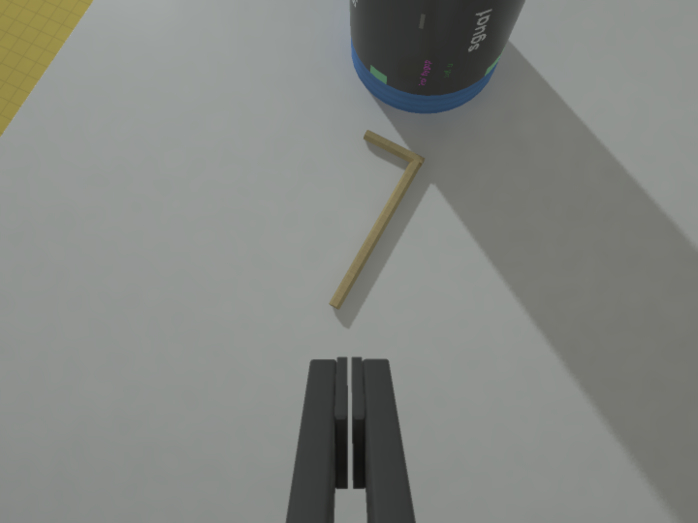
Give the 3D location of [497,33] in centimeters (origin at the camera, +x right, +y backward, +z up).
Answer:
(5.4, -17.5, 8.2)

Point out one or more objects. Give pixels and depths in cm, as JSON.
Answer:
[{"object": "hex key", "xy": [383, 216], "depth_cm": 20.4}]

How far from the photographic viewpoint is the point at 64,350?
199 millimetres

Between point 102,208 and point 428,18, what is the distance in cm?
15.5

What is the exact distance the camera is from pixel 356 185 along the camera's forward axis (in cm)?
21.2

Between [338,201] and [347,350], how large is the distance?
0.208 ft

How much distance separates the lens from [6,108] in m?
1.139

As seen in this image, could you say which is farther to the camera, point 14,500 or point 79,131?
point 79,131

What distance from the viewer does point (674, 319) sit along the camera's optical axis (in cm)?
19.6

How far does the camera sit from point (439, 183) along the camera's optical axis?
211 mm

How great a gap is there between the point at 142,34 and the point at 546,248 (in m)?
0.210

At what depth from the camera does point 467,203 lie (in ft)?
0.684

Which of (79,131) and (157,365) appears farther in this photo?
(79,131)

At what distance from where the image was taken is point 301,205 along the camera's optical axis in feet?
0.690

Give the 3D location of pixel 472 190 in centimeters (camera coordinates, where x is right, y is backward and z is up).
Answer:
(5.3, -21.0, 3.1)

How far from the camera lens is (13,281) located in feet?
0.677
